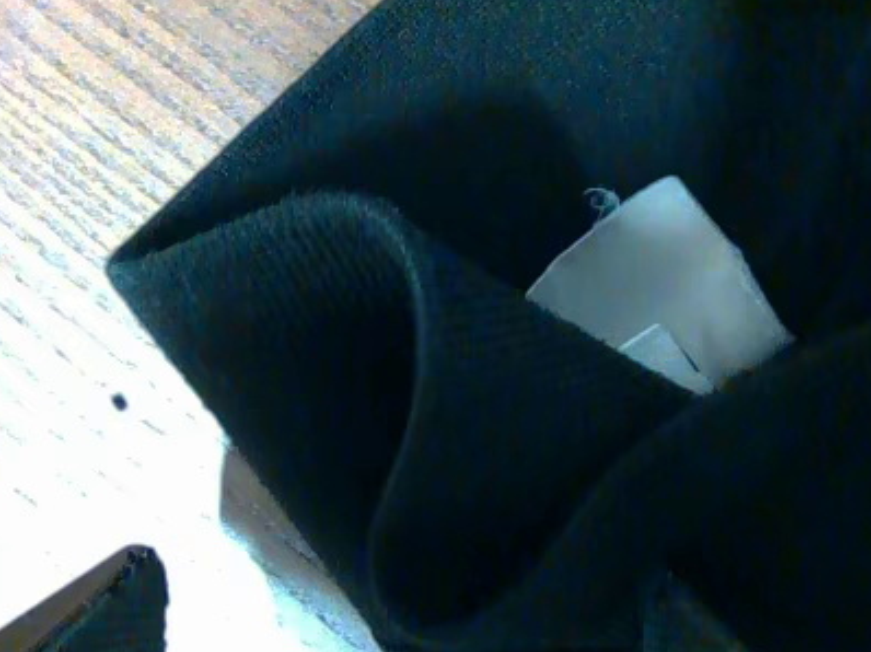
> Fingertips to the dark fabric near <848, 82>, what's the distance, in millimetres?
84
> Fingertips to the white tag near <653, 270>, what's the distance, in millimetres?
54
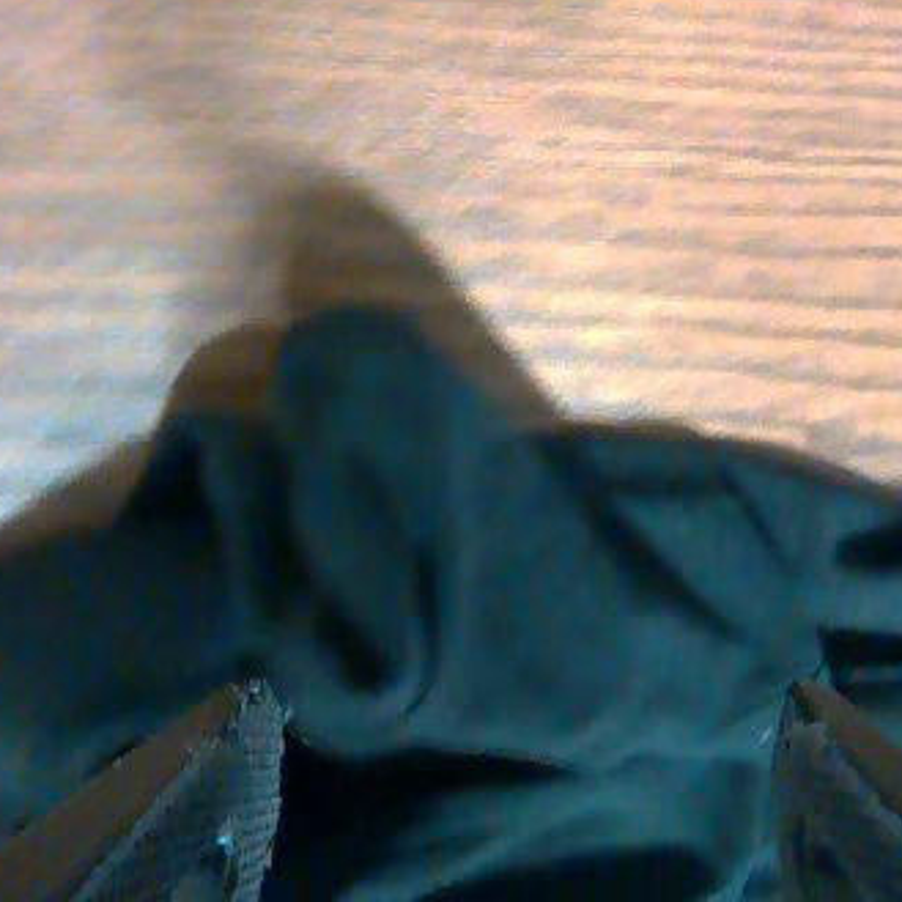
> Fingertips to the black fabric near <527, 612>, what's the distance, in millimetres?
145
